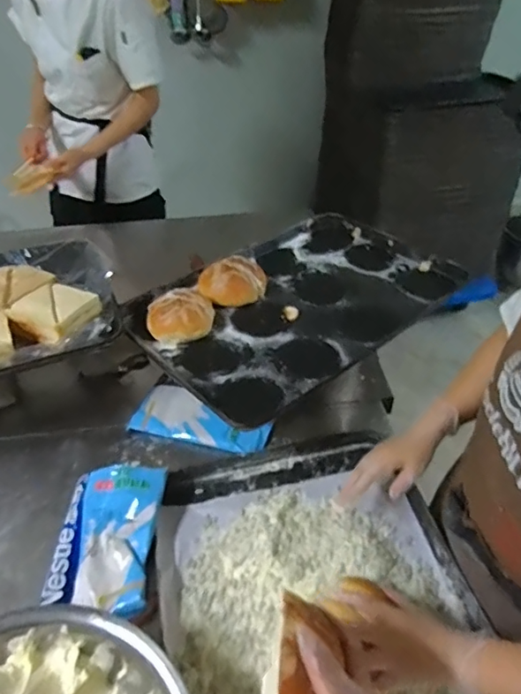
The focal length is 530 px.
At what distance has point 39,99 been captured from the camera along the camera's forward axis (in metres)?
1.630

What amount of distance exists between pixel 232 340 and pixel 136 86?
83.6 centimetres

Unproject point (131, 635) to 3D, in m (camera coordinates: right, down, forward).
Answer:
(-0.145, 0.324, 0.592)

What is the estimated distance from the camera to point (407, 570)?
750 mm

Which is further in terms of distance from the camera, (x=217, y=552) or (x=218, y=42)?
(x=218, y=42)

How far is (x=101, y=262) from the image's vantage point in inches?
42.93

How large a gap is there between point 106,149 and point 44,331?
2.609 ft

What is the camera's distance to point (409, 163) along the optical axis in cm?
209.1

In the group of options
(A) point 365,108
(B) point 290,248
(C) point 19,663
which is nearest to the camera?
(C) point 19,663

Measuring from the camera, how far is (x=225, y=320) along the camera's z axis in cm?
96.9

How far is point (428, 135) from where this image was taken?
201.9 cm

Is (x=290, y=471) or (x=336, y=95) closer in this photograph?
(x=290, y=471)

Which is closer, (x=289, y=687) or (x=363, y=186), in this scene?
(x=289, y=687)

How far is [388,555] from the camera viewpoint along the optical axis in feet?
2.462

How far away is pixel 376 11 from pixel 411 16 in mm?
138

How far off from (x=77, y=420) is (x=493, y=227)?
186.6 cm

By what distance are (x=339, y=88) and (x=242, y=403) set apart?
202.5 cm

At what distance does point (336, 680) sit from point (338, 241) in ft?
3.082

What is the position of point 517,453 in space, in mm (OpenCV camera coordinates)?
(278, 115, 568)

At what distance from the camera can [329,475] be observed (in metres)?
0.877

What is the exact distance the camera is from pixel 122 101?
4.633 ft

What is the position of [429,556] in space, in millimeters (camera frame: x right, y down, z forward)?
(246, 304, 764)

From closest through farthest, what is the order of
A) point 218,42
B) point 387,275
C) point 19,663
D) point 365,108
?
point 19,663 < point 387,275 < point 365,108 < point 218,42
